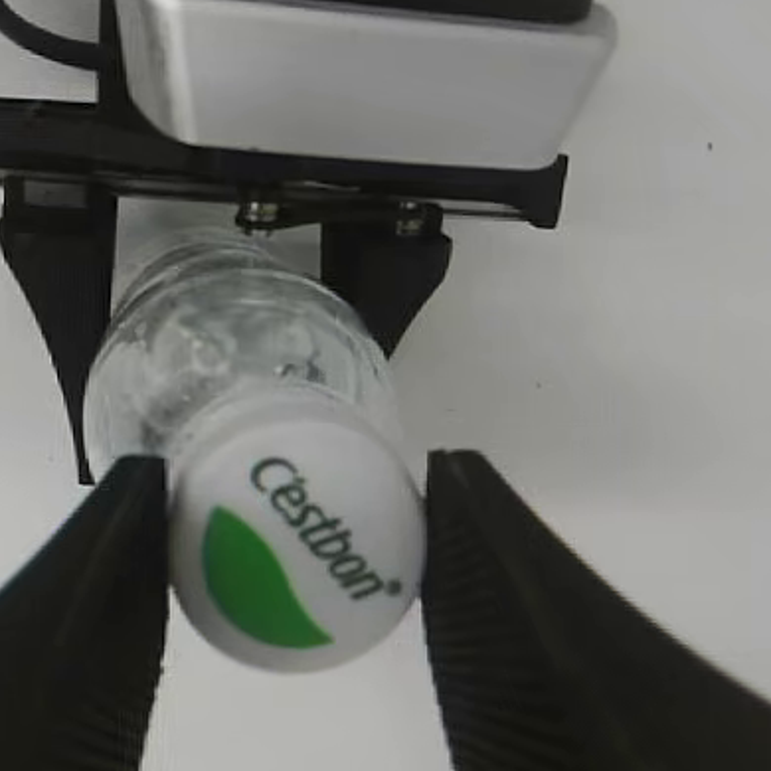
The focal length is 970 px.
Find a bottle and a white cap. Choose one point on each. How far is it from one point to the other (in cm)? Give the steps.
Bottle: at (337, 566), depth ≈ 12.2 cm
White cap: at (297, 536), depth ≈ 12.1 cm
Offset across the image ≈ 0.6 cm
Depth offset = 12.2 - 12.1 = 0.1 cm
Straight-line distance = sqrt(offset across the image^2 + depth offset^2) = sqrt(0.6^2 + 0.1^2) = 0.6 cm
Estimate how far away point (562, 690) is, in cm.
7.2
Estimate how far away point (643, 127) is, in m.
0.326
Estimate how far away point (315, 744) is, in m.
0.331
